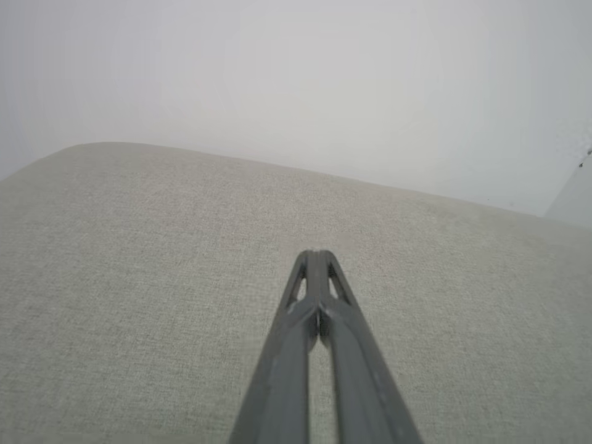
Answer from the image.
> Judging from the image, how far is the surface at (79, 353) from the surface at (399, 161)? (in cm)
64.0 cm
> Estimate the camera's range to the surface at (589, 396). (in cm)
22.1 cm
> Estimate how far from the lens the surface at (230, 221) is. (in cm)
33.6 cm
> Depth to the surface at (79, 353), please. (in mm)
201 mm
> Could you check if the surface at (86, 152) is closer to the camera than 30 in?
yes
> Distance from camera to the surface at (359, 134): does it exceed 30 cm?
yes
